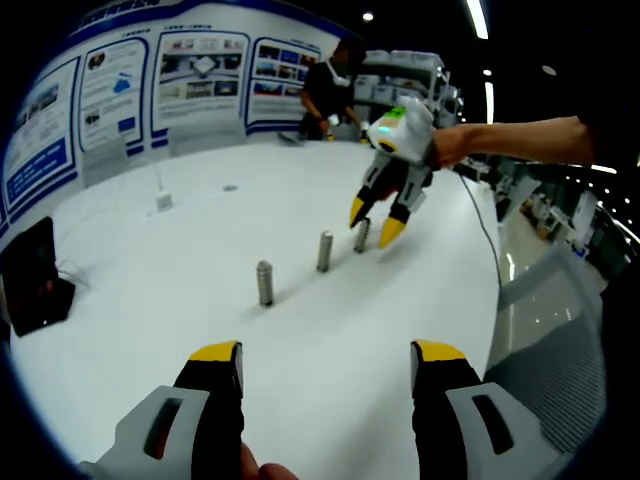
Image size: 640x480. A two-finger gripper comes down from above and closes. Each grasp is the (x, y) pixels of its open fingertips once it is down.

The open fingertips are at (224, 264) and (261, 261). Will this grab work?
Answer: No

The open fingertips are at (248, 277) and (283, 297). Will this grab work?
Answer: Yes

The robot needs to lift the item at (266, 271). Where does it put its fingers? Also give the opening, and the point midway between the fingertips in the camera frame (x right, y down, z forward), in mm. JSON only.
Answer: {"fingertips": [[244, 289], [286, 284]], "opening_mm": 44, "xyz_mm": [-59, 43, 208]}

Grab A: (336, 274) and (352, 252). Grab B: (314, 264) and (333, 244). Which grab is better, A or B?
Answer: B

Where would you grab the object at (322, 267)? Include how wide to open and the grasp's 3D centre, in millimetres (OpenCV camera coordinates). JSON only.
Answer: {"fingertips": [[307, 246], [341, 261]], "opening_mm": 49, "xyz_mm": [1, 11, 268]}

